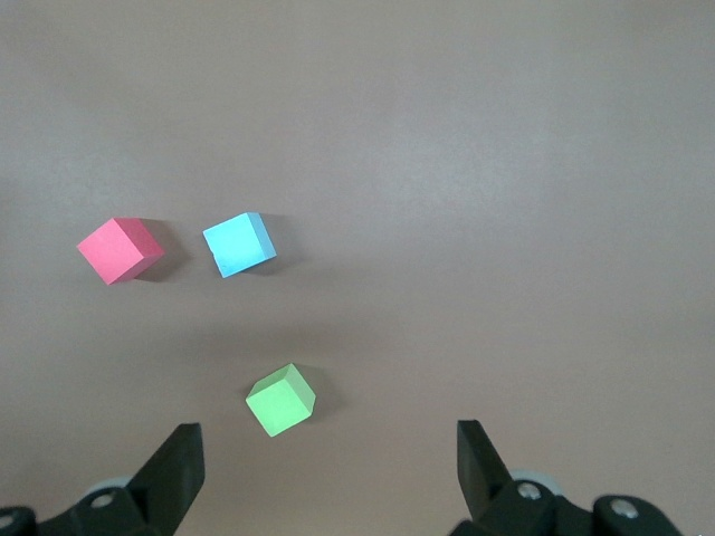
(1) With y measured downward from the top of the image, whose center has the higher y number, the green block at (282, 399) or the light blue matte cube at (239, 242)?
(A) the green block
(B) the light blue matte cube
Solution: A
(2) To bring the light blue matte cube at (239, 242) and the gripper together by moving only the gripper, which way should it go in the camera view: left or right?
(A) right
(B) left
Solution: B
(3) If the light blue matte cube at (239, 242) were shoved to the right across the picture, would it head toward the edge or the middle?
(A) the edge
(B) the middle
Solution: B
